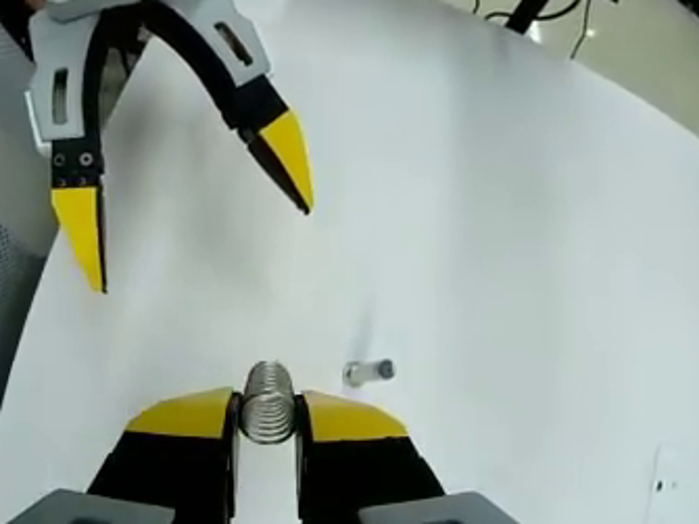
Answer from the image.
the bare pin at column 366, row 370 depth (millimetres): 249
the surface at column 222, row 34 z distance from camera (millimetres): 186
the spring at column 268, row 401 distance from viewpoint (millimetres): 120
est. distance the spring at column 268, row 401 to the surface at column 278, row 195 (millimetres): 210
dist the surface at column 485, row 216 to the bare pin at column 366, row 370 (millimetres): 177
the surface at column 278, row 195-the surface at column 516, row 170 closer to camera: surface at column 278, row 195
